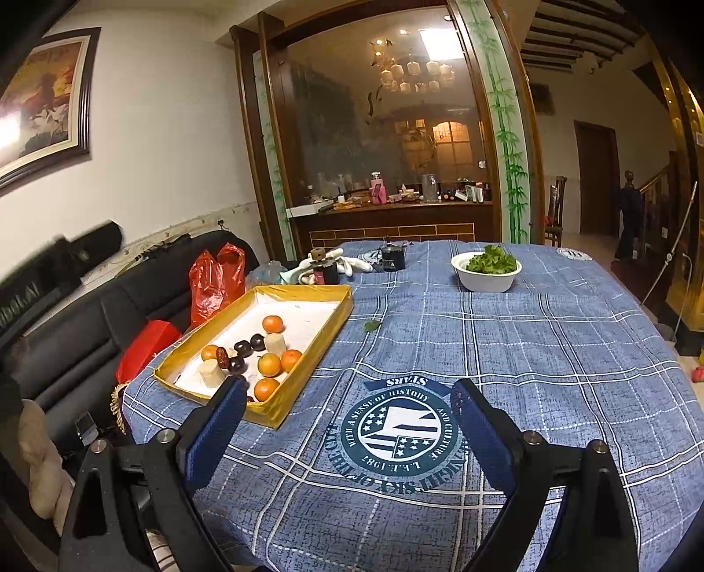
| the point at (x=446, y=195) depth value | 1.299 m. |
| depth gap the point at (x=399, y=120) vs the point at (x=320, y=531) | 1.124 m. |
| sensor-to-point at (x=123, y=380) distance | 0.710 m. |
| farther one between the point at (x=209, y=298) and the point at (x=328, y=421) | The point at (x=209, y=298). |
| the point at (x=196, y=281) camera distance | 1.019 m. |
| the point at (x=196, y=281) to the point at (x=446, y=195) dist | 1.296 m. |
